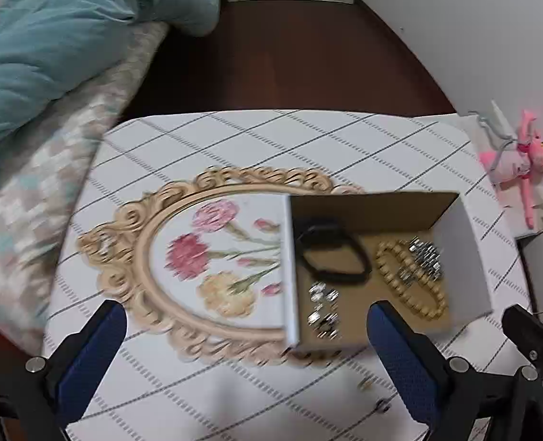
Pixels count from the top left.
**Tell me the distance from the viewpoint to the cardboard box located at (467, 255).**
228 millimetres from the camera.

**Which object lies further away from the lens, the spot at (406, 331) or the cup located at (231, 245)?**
I don't see the cup anywhere in the frame.

